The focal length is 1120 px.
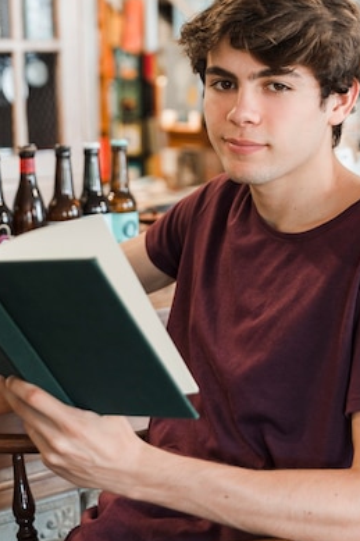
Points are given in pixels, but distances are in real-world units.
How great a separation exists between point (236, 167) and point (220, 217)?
0.66ft

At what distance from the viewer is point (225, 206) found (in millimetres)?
1711

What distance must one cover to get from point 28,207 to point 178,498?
0.97 m

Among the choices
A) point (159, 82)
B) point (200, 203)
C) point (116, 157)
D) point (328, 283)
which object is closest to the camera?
point (328, 283)

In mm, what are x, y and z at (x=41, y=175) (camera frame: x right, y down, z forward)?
(-531, -361, 4274)

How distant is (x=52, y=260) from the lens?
1036 millimetres

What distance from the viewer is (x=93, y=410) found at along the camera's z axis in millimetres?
1214

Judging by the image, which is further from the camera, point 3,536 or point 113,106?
point 113,106

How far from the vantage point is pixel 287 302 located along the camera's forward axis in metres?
1.48

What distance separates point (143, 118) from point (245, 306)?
692 cm

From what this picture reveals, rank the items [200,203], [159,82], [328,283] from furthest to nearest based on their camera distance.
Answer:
[159,82] > [200,203] > [328,283]

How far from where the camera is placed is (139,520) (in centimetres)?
147

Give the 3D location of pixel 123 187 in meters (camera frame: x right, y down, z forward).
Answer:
(-0.12, -0.17, 2.34)

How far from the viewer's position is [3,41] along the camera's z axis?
4.22 meters

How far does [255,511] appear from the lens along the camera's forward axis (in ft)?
4.23

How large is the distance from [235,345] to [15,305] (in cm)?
47

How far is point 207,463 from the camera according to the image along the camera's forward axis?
1.30 m

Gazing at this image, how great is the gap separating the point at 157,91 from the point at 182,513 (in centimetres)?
651

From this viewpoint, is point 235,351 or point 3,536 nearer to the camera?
point 235,351

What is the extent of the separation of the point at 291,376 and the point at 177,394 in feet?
1.22

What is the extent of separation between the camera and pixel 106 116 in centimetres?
783

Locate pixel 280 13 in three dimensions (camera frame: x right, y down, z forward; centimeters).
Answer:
(13, -34, 149)
